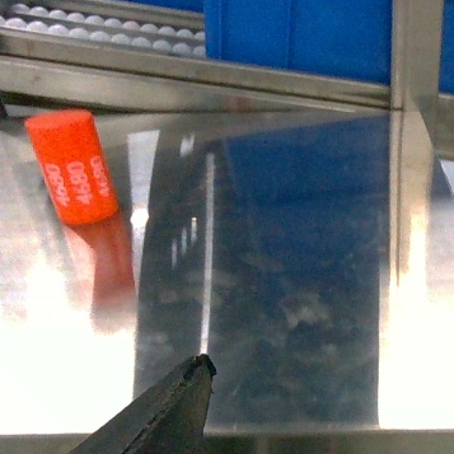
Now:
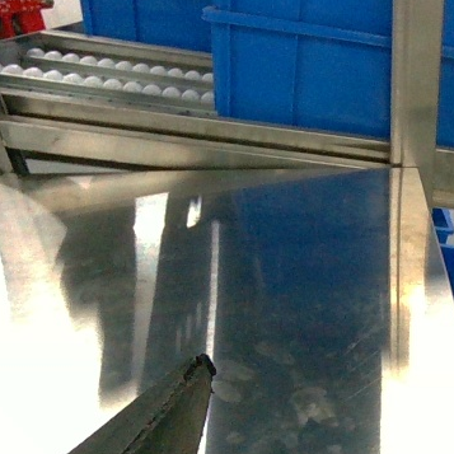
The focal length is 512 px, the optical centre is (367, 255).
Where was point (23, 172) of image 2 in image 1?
[2, 115]
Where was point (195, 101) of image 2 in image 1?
[186, 53]
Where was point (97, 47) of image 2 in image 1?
[85, 7]
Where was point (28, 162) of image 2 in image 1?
[7, 107]
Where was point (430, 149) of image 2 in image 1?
[433, 92]
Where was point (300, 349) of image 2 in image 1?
[291, 259]
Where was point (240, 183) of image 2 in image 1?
[232, 124]
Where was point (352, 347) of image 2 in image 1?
[349, 257]
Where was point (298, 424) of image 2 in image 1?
[287, 326]
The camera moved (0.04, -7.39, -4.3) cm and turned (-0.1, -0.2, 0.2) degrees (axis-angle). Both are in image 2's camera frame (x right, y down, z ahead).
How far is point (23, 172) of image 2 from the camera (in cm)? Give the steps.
Match in image 1: (2, 115)
Lens distortion: small
Without the rotation = (2, 115) rotated by (0.1, 0.2, -0.2) degrees = (4, 116)
Shift in y = 116 − 172 = -56 px
Pixels from centre = 116 − 255 = -139 px
Depth = (focal length × move down − pixels from centre × move ahead) / shift = (512 × (-7.39) − (-139) × (-4.3)) / (-56) = (-3783.68 − 597.7) / (-56) = -4381.38 / (-56) = 78.2 cm
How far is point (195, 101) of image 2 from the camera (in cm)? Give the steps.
Match in image 1: (186, 53)
Lens distortion: small
Without the rotation = (186, 53) rotated by (0.1, 0.2, -0.2) degrees = (187, 53)
Shift in y = 53 − 101 = -48 px
Pixels from centre = 53 − 255 = -202 px
Depth = (focal length × move down − pixels from centre × move ahead) / shift = (512 × (-7.39) − (-202) × (-4.3)) / (-48) = (-3783.68 − 868.6) / (-48) = -4652.28 / (-48) = 96.9 cm
